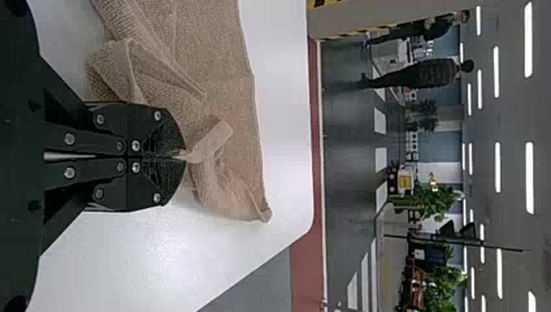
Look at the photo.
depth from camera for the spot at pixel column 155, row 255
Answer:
About 0.253 m from the camera.
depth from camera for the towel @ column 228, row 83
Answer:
About 0.345 m from the camera.
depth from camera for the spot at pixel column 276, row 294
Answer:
About 2.142 m from the camera.
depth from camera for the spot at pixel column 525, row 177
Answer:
About 5.173 m from the camera.
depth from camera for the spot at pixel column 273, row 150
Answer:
About 0.452 m from the camera.
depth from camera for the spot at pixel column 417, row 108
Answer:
About 13.045 m from the camera.
